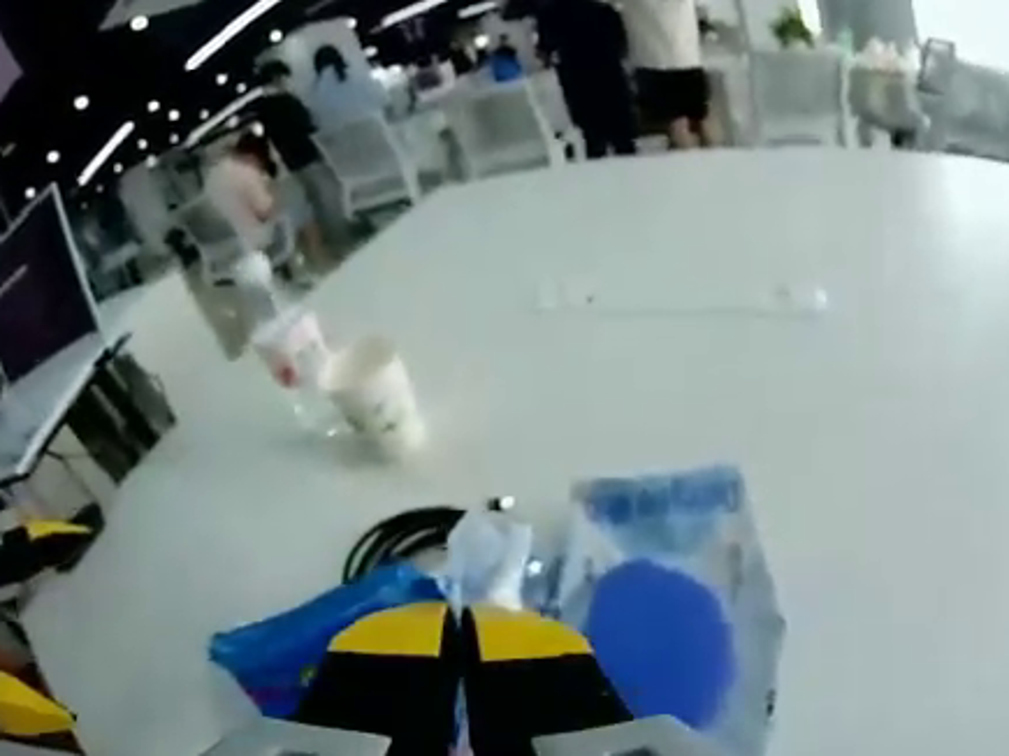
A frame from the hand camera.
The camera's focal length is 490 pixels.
Q1. Is the paper cup at 388,423 less than 0.022 meters in width? Answer in JSON.
A1. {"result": false}

Q2. Would the plastic bottle at 286,335 have to shift to the right or to the left to be centred horizontally in the shot? Answer in JSON.
A2. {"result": "right"}

Q3. The plastic bottle at 286,335 is the destination. Which way should the thin white strip at 114,142 be pushed: left or right? Answer in JSON.
A3. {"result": "right"}

Q4. To be at the plastic bottle at 286,335, must the thin white strip at 114,142 go farther from the camera or closer to it? Answer in JSON.
A4. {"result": "closer"}

Q5. Benchmarked against the paper cup at 388,423, is the thin white strip at 114,142 farther or closer from the viewer's standpoint? Answer in JSON.
A5. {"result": "farther"}

Q6. If you start at the thin white strip at 114,142 and move toward the paper cup at 388,423 in the picture, do you go down or up? Answer in JSON.
A6. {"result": "down"}

